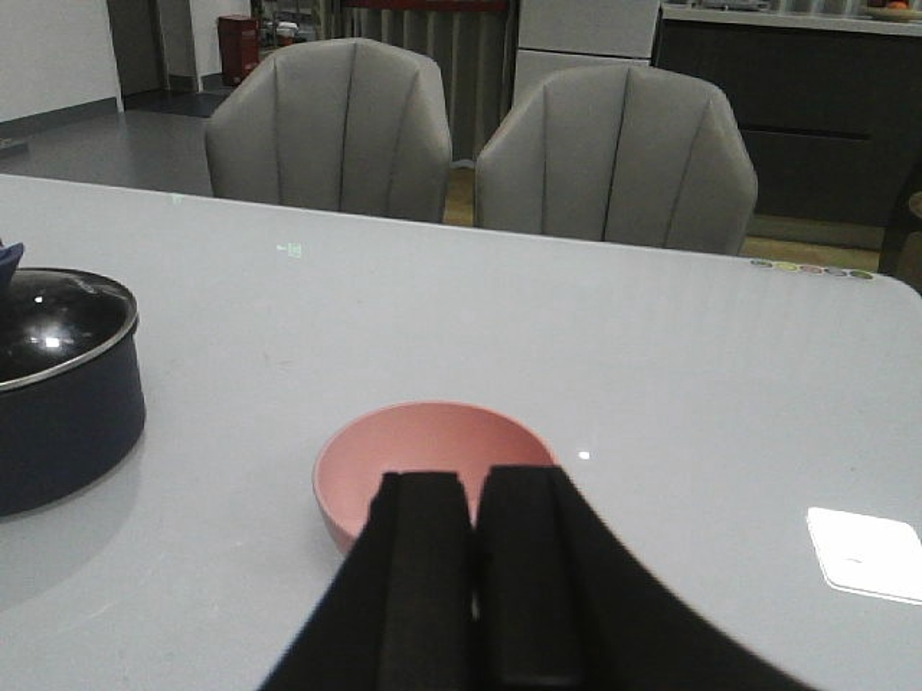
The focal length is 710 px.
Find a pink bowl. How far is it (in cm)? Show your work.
Position in the image: (427, 435)
Opposite edges: (316, 492), (535, 434)
Apparent size = √((535 − 316)² + (492 − 434)²) = 227 px
True size ≈ 13.4 cm
Distance = focal length × true size ÷ apparent size = 710 × 13.4 ÷ 227 = 41.9 cm
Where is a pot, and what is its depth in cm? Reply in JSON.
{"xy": [72, 399], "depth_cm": 41.5}
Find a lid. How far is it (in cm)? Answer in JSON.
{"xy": [62, 315], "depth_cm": 46.9}
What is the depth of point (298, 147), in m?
1.429
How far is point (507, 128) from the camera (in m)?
1.276
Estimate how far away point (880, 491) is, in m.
0.494
